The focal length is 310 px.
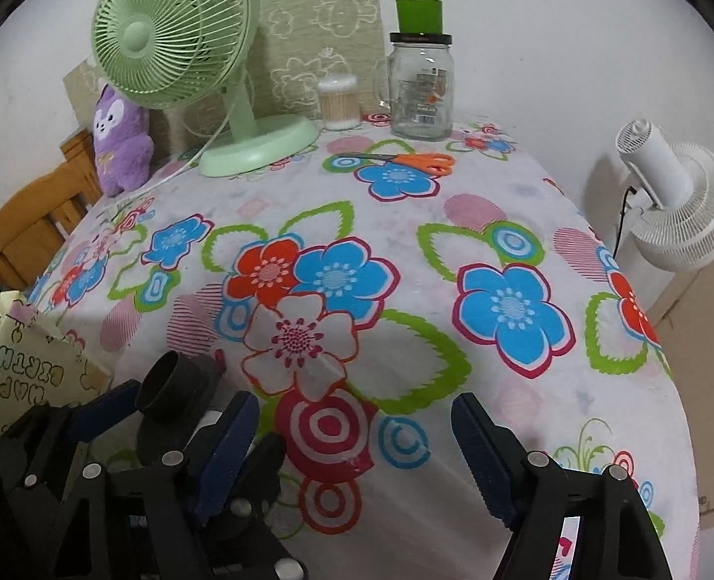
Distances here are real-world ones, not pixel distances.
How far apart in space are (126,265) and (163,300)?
97mm

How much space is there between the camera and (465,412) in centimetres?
9.2

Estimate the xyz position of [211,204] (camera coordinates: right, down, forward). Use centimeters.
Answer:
(-15.2, -9.2, 28.7)

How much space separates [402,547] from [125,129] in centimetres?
57.5

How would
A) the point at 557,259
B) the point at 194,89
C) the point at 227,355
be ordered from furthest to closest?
the point at 194,89
the point at 557,259
the point at 227,355

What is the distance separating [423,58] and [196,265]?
31.7 centimetres

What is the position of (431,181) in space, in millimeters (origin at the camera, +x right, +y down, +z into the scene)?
(70, -103, 269)

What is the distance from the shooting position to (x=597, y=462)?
0.328 feet

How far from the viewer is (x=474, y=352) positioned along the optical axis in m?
0.152

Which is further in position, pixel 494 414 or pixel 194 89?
pixel 194 89

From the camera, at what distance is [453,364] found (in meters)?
0.149

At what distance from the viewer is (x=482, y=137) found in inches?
13.69

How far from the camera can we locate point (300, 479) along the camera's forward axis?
11.7cm

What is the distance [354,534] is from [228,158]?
0.388 metres

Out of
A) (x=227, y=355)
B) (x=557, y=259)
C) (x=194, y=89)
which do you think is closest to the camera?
(x=227, y=355)

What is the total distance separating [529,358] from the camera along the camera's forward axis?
0.477ft

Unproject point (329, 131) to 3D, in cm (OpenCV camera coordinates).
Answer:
(-3.8, -22.2, 38.5)

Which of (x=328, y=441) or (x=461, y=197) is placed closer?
(x=328, y=441)

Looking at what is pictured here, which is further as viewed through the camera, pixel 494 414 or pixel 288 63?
pixel 288 63

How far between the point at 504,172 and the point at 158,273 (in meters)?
0.349

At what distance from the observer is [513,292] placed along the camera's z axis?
17.7 centimetres

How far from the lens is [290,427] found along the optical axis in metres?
0.135

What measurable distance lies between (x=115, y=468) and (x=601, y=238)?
0.964 m
